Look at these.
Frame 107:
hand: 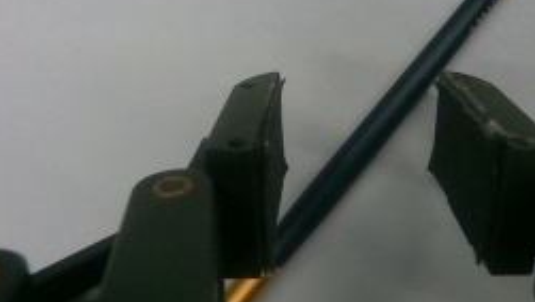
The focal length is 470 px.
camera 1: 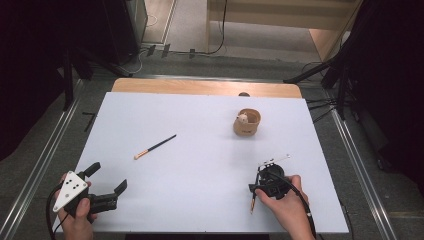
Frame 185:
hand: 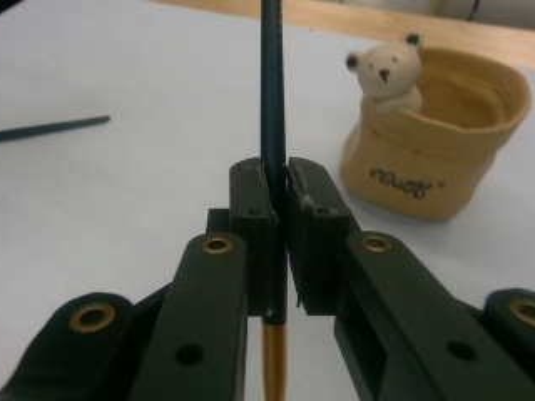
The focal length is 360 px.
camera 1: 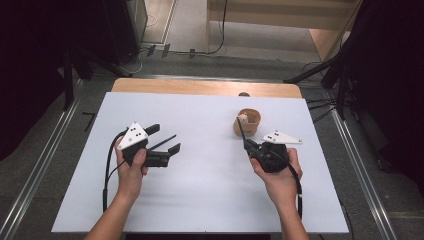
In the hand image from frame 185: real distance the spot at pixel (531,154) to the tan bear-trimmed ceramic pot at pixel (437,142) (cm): 12.7
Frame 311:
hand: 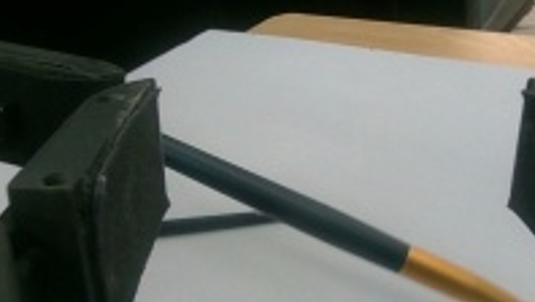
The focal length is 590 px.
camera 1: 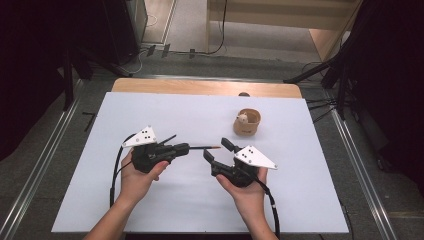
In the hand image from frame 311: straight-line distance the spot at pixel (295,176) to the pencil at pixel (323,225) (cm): 21.3
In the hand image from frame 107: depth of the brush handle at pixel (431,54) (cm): 10.7
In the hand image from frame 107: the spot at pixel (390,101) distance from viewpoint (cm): 11.0
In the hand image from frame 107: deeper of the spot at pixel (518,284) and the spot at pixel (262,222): spot at pixel (518,284)
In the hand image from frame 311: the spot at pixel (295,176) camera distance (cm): 35.5
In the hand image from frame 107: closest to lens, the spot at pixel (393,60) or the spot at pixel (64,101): spot at pixel (393,60)
